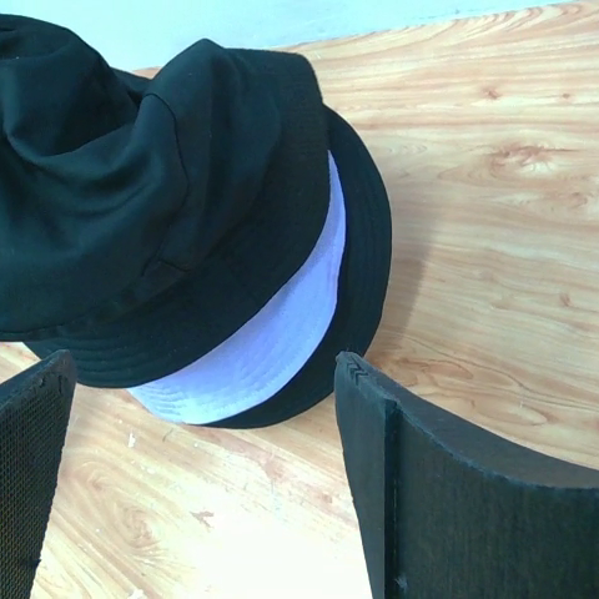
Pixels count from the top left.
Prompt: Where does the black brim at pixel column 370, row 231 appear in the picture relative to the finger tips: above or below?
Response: Above

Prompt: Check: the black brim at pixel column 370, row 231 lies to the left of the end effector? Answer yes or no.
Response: No

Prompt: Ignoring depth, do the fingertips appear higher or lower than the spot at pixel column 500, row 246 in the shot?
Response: Lower

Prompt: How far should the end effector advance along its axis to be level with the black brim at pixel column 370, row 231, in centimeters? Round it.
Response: 16 centimeters

